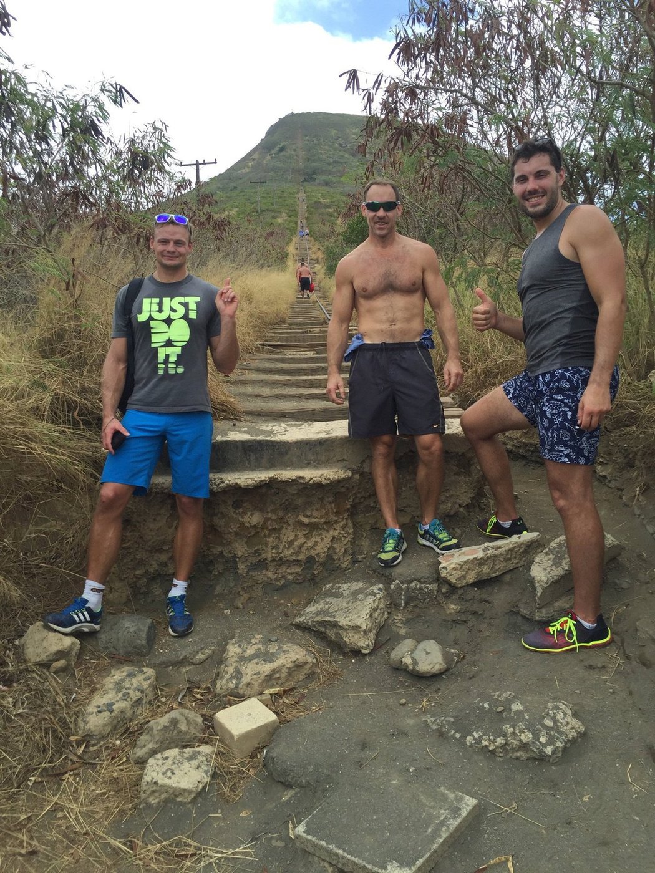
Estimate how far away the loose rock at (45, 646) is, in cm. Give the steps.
Opposite edges: (19, 643), (80, 643)
Actual span ≈ 30.4 cm
Span in the image = 80 − 19 = 61 px
Focal length ≈ 620 px
Depth = focal length × actual span / span in the image = 620 × 30.4 / 61 = 309.0 cm
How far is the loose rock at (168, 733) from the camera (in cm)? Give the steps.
Opposite edges: (131, 752), (204, 724)
Actual span ≈ 34.0 cm
Span in the image = √((204 − 131)² + (752 − 724)²) = 78 px
Depth = focal length × actual span / span in the image = 620 × 34.0 / 78 = 270.3 cm
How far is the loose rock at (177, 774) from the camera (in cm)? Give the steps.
Opposite edges: (143, 774), (212, 774)
Actual span ≈ 27.6 cm
Span in the image = 212 − 143 = 69 px
Depth = focal length × actual span / span in the image = 620 × 27.6 / 69 = 248.0 cm
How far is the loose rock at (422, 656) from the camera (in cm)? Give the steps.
Opposite edges: (401, 660), (448, 660)
Actual span ≈ 22.7 cm
Span in the image = 448 − 401 = 47 px
Depth = focal length × actual span / span in the image = 620 × 22.7 / 47 = 299.4 cm
